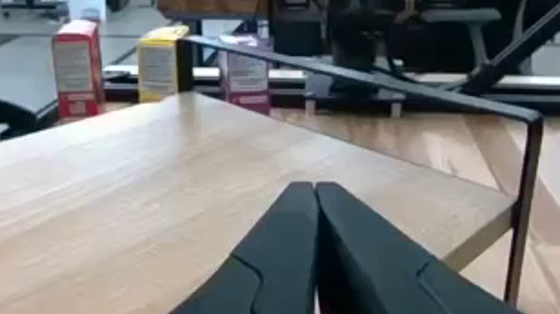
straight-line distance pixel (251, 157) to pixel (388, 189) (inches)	3
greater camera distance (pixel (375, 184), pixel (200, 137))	pixel (200, 137)
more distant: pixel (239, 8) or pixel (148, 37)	pixel (239, 8)
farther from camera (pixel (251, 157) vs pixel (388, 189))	pixel (251, 157)
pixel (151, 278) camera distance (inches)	7
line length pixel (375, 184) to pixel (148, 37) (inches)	17
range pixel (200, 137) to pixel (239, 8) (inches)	61
